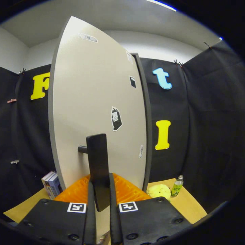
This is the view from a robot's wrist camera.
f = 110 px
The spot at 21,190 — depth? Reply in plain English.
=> 19.4 inches from the camera.
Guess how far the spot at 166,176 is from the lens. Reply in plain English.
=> Roughly 37.0 inches from the viewpoint.
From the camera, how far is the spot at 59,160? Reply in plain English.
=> Maybe 4.1 inches.
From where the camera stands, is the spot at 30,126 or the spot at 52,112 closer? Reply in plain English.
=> That would be the spot at 52,112.
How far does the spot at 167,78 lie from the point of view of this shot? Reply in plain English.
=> The depth is 36.3 inches.
